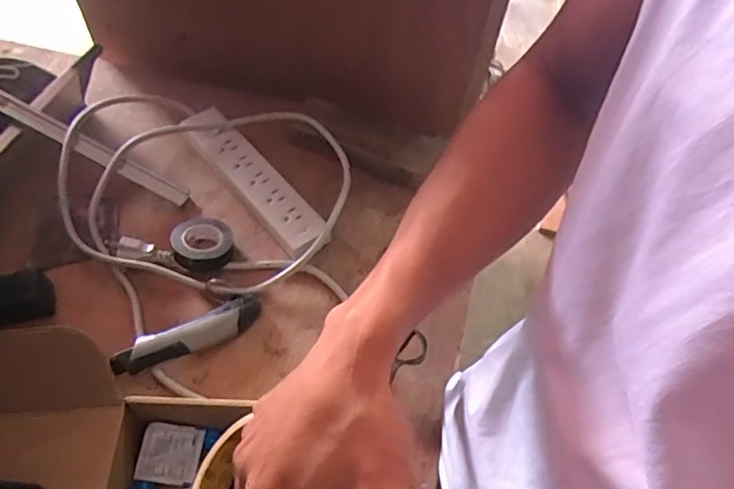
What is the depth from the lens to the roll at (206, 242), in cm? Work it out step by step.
Edges: (169, 244), (235, 244)
Actual size across the line of sight ≈ 6.8 cm
Size in pixels = 235 - 169 = 66 px
Focal length ≈ 550 px
Depth = focal length · actual size / size in pixels = 550 · 6.8 / 66 = 56.7 cm
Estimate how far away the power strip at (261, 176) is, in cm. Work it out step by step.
Edges: (190, 117), (311, 242)
Actual size across the line of sight ≈ 19.5 cm
Size in pixels = √((311 - 190)² + (242 - 117)²) = 174 px
Depth = focal length · actual size / size in pixels = 550 · 19.5 / 174 = 61.6 cm
